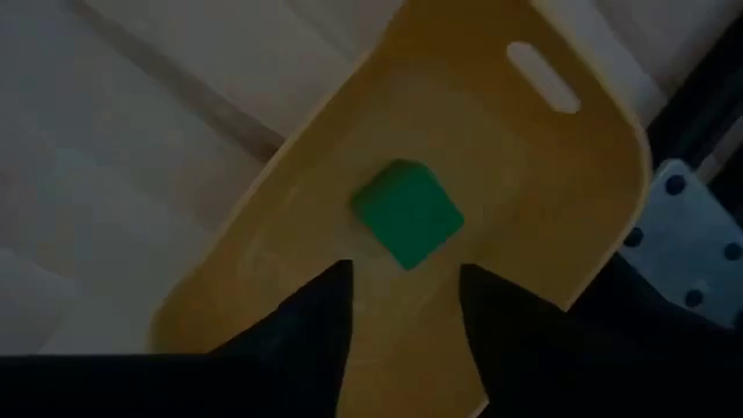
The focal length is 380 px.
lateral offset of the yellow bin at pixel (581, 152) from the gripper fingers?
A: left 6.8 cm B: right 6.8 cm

B

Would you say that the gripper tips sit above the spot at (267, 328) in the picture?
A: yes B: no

A

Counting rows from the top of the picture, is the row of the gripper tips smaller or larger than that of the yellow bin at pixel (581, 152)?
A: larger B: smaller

A

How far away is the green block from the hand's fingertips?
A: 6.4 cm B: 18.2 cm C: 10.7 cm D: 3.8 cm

D

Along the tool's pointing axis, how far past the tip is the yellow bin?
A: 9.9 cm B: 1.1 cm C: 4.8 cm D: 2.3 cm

C

